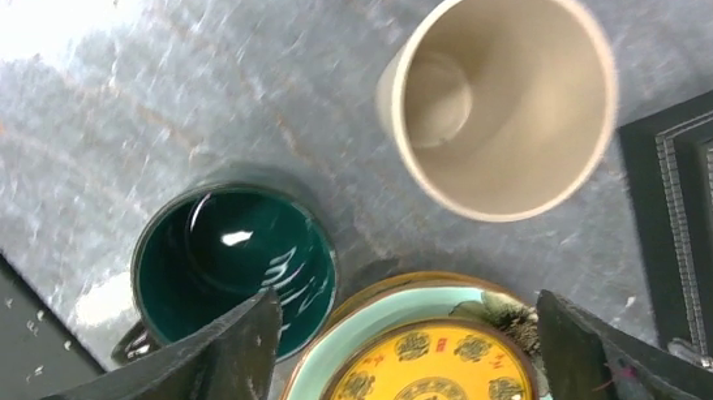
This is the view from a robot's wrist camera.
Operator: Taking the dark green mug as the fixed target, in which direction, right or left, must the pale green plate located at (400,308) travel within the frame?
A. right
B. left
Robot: B. left
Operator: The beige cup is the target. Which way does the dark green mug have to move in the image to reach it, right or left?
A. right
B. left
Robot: A. right
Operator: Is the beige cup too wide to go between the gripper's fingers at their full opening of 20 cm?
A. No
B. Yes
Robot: A. No
